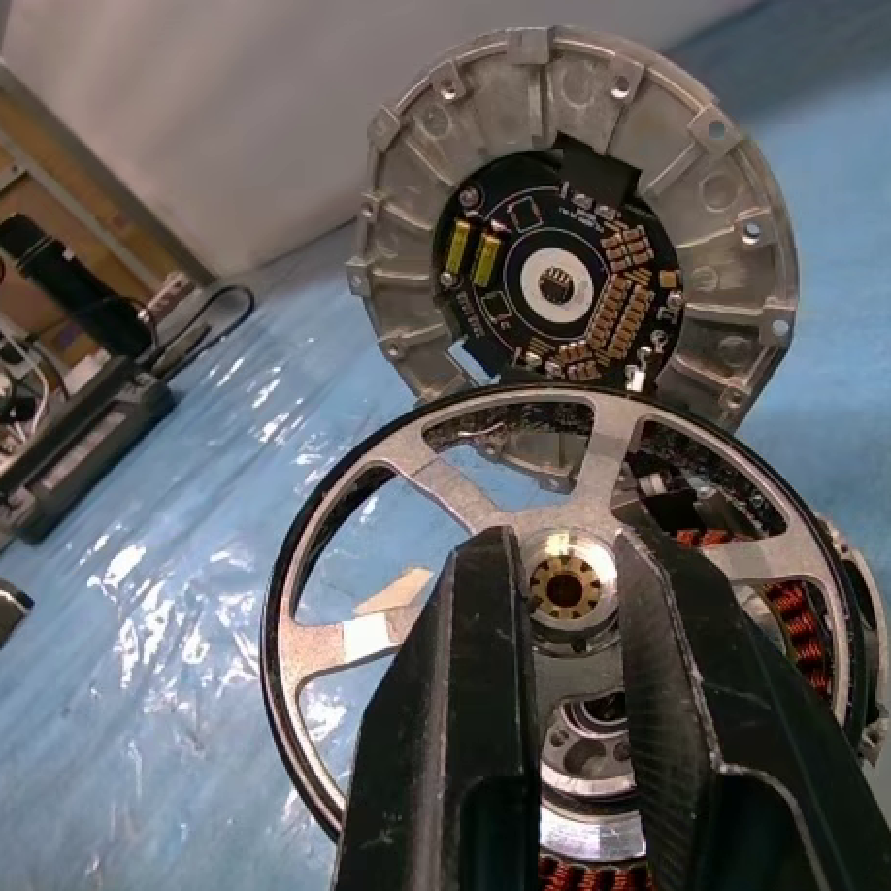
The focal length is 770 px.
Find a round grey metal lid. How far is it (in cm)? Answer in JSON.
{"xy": [682, 321], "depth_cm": 14.4}
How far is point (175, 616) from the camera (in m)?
0.37
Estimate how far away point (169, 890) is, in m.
0.22
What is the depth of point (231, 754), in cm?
25.1
